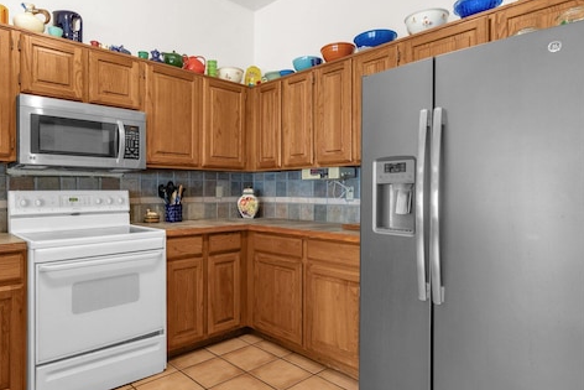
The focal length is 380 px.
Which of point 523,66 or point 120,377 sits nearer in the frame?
point 523,66

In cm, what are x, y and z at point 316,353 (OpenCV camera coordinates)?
(15, 103, 249)

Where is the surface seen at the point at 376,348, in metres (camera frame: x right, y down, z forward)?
(0.40, 0.74, 1.88)

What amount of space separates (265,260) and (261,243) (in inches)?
5.2

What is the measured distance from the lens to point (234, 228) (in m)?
2.80

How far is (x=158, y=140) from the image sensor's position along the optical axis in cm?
269

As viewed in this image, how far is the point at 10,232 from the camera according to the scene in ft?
7.05

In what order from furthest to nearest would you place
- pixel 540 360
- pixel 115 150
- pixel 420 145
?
pixel 115 150, pixel 420 145, pixel 540 360

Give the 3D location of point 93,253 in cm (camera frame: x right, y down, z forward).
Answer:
(-110, 32, 199)

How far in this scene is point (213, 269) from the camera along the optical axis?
270 cm

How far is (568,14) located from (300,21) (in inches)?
87.1

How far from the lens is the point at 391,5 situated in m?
2.81

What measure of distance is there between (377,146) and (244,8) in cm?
265

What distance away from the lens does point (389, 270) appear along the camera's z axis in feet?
5.93

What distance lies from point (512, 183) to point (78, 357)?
2.22 meters

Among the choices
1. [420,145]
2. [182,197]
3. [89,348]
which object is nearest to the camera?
[420,145]

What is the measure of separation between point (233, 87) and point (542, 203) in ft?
8.04

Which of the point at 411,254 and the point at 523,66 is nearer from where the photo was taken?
the point at 523,66

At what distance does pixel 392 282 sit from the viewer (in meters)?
1.80

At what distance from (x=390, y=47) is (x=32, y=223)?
250cm

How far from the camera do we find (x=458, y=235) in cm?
160

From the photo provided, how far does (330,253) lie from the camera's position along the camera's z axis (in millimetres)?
2399

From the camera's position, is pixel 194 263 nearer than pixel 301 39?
Yes
